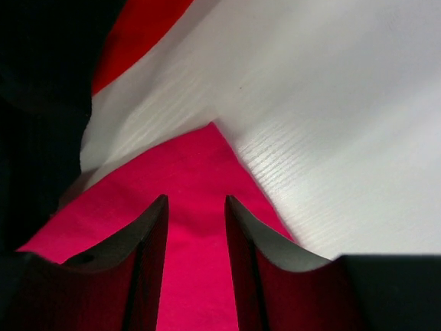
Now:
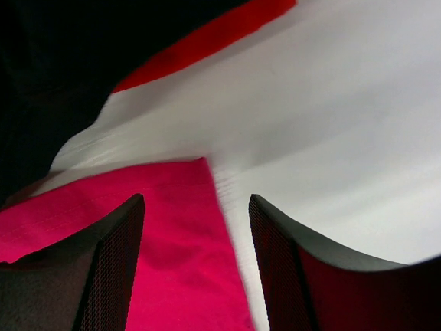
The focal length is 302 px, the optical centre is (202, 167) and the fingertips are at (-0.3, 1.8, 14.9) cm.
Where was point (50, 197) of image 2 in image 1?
[92, 192]
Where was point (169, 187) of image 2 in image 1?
[189, 159]
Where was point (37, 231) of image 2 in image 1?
[90, 223]
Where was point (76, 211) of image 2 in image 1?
[117, 200]
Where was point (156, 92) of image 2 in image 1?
[151, 72]
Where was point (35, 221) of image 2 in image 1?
[87, 215]
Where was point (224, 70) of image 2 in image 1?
[204, 31]
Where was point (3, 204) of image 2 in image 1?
[58, 206]
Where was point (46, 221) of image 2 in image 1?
[95, 213]
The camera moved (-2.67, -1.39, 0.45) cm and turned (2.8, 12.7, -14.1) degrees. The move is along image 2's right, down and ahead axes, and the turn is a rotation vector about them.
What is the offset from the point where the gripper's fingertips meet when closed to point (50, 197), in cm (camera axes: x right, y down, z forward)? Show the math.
Match in image 1: (92, 192)
Lens distortion: small
Corrected for the turn = (92, 192) rotated by (-2.8, -12.7, 14.1) degrees = (3, 171)
Disparity in x = 3 - 50 = -47 px
Pixels from centre = 3 - 202 = -199 px
Depth = (focal length * move right - pixels from centre * move ahead) / disparity = (302 * (-2.67) - (-199) * 0.45) / (-47) = (-806.34 - (-89.55)) / (-47) = -716.79 / (-47) = 15.3 cm
Right of the camera = (x - centre x) * depth / focal length = (50 - 202) * 15.3 / 302 = -7.7 cm
Down from the camera = (y - centre y) * depth / focal length = (197 - 167) * 15.3 / 302 = 1.5 cm
Offset = (right, down, depth) - fingertips = (-7.7, 1.5, 15.3) - (-0.3, 1.8, 14.9) = (-7.4, -0.3, 0.4) cm
Would closing now pinch that exact spot? no
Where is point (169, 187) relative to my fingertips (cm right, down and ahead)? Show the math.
Match in image 1: (189, 159)
Lens distortion: small
Corrected for the turn = (189, 159) rotated by (-2.8, -12.7, 14.1) degrees = (121, 162)
Disparity in x = 121 - 169 = -48 px
Pixels from centre = 121 - 202 = -81 px
Depth = (focal length * move right - pixels from centre * move ahead) / disparity = (302 * (-2.67) - (-81) * 0.45) / (-48) = (-806.34 - (-36.45)) / (-48) = -769.89 / (-48) = 16.0 cm
Right of the camera = (x - centre x) * depth / focal length = (169 - 202) * 16.0 / 302 = -1.7 cm
Down from the camera = (y - centre y) * depth / focal length = (187 - 167) * 16.0 / 302 = 1.1 cm
Offset = (right, down, depth) - fingertips = (-1.7, 1.1, 16.0) - (-0.3, 1.8, 14.9) = (-1.4, -0.7, 1.1) cm
Would closing now pinch that exact spot? maybe
